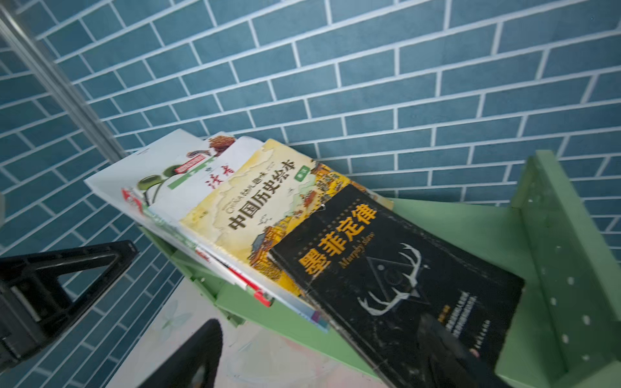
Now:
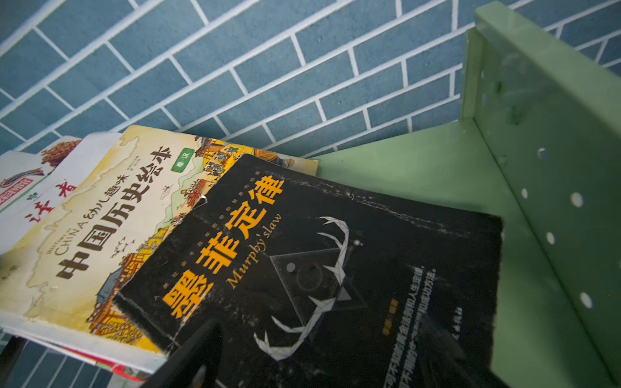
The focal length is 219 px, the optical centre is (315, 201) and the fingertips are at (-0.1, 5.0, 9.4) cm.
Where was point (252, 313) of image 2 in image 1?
[356, 285]
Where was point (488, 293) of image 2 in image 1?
[507, 317]
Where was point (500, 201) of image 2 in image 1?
[526, 271]
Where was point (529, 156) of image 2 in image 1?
[550, 248]
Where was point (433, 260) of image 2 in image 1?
[476, 291]
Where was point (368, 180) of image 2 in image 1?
[434, 228]
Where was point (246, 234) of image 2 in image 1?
[350, 238]
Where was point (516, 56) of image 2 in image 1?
[553, 192]
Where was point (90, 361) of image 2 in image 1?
[242, 282]
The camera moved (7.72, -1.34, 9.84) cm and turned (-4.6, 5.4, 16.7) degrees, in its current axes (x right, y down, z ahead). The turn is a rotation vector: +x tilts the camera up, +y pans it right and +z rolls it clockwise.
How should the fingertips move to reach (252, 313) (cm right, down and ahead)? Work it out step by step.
Same point in image 1: (356, 285)
Lens distortion: small
Corrected for the turn = (356, 285) rotated by (4.6, -5.4, -16.7) degrees = (353, 253)
Disparity in x = 353 - 252 = 101 px
Pixels from centre = 353 - 315 = 38 px
Depth = (focal length · move right - pixels from centre · move ahead) / disparity = (219 · 7.72 - 38 · 9.84) / 101 = (1690.68 - 373.92) / 101 = 1316.76 / 101 = 13.0 cm
Right of the camera ≈ -3.8 cm
Down from the camera ≈ 6.3 cm
Offset = (right, down, depth) - fingertips = (-3.8, 6.3, 13.0) - (-0.1, 5.0, 9.4) = (-3.7, 1.3, 3.6) cm
Between the fingers? no
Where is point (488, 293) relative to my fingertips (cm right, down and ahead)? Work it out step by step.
Same point in image 1: (507, 317)
Lens distortion: small, but non-square pixels can throw off triangulation
Depth ≈ 10.8 cm
Right of the camera ≈ 8.6 cm
Down from the camera ≈ 4.2 cm
Offset = (right, down, depth) - fingertips = (8.6, 4.2, 10.8) - (-0.1, 5.0, 9.4) = (8.7, -0.8, 1.4) cm
Between the fingers? no
